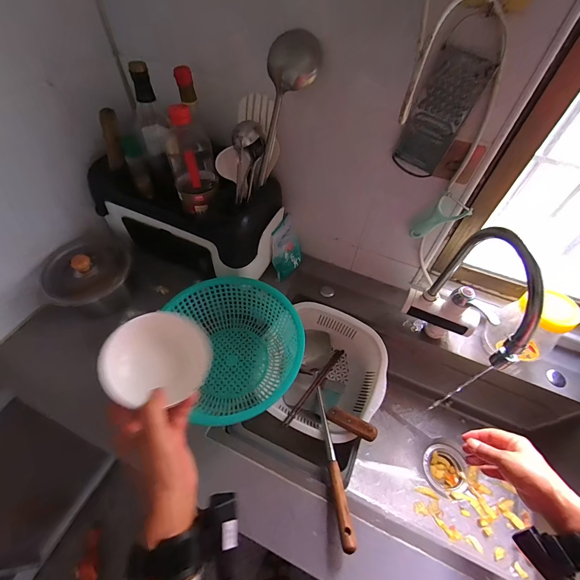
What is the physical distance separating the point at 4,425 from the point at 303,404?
3.609 ft

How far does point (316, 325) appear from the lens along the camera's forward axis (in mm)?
746

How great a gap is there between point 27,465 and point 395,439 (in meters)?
1.254

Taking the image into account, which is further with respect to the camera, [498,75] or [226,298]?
[226,298]

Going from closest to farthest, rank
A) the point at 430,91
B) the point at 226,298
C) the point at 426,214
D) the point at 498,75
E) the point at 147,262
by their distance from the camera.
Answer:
the point at 498,75, the point at 430,91, the point at 426,214, the point at 226,298, the point at 147,262

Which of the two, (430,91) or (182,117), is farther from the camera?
(182,117)

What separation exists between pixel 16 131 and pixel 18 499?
1185 mm

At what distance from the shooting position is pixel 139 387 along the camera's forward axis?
0.358 m

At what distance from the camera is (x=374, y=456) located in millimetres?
714

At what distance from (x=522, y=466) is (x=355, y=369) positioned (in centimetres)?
34.8

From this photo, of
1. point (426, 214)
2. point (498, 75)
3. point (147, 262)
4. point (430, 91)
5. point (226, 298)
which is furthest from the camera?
point (147, 262)

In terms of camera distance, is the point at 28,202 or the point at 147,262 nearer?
the point at 28,202

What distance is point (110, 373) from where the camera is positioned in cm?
33.6

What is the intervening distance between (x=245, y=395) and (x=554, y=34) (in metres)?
0.690

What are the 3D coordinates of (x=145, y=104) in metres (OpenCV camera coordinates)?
(-0.258, -0.329, 0.537)

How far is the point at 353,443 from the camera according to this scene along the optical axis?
577mm

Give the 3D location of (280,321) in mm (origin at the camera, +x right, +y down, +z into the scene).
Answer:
(-19, 66, 628)

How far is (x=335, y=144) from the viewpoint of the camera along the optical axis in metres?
0.596

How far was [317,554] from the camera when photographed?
46.2 cm

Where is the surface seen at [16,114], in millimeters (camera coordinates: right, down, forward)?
(-476, -305, 526)

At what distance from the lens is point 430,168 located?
51.7cm

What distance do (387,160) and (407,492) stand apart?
70.2cm

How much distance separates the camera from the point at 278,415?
598 mm
